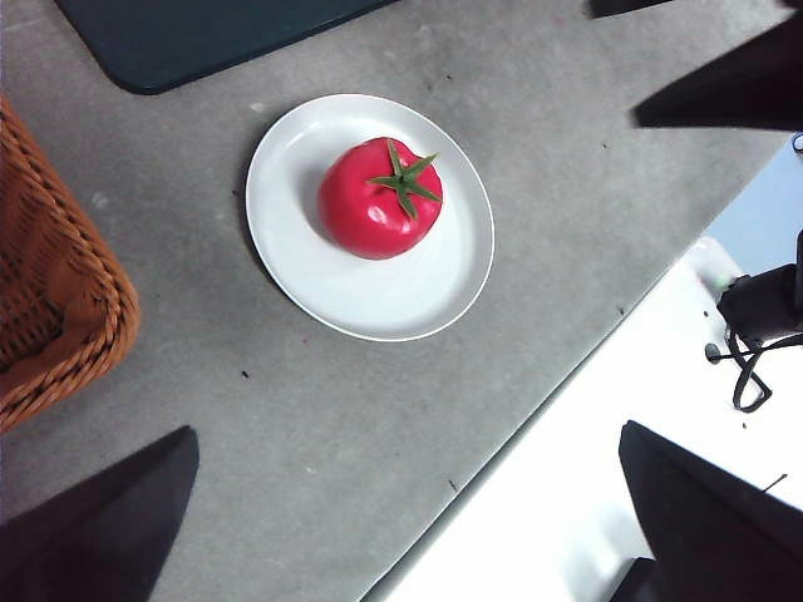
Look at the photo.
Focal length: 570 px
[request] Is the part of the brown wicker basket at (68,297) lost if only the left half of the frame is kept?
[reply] No
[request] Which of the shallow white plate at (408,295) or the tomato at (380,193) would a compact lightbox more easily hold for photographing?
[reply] The tomato
